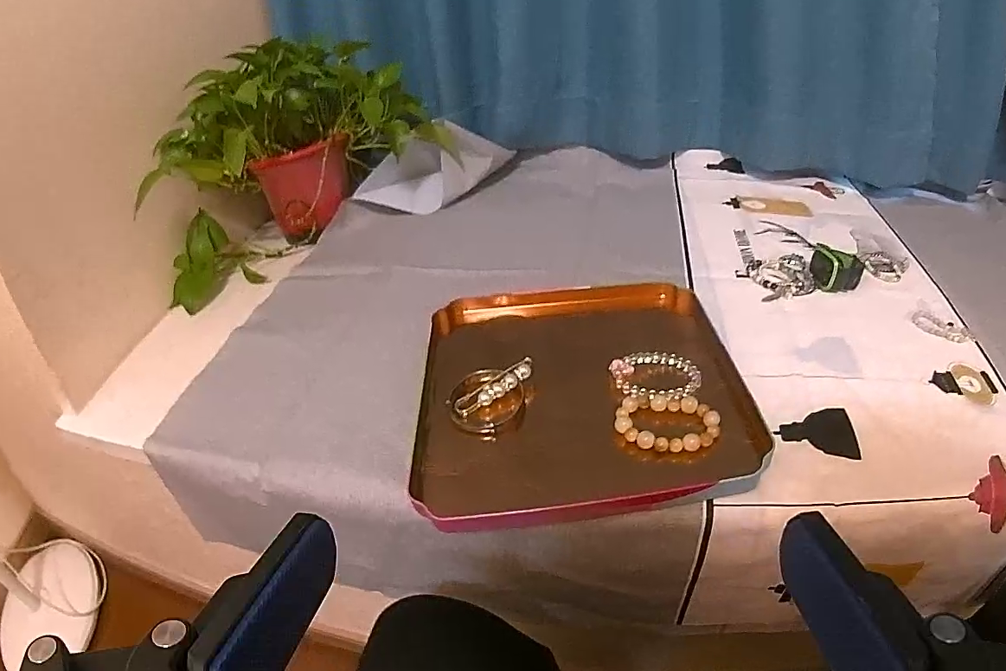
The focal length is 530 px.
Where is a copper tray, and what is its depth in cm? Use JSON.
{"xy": [563, 466], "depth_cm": 36.8}
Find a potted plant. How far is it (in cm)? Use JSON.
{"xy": [285, 121], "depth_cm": 59.9}
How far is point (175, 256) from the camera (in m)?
0.598
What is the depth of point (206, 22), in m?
0.552
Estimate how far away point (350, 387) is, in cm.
44.7
